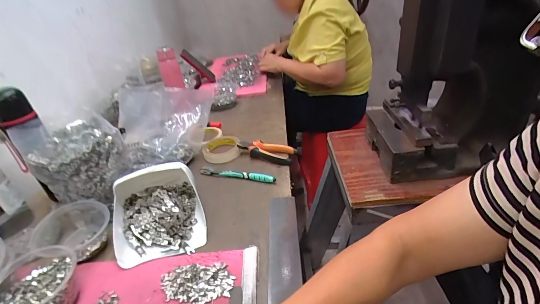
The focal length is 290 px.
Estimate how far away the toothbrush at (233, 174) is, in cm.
65.9
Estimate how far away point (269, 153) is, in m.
0.700
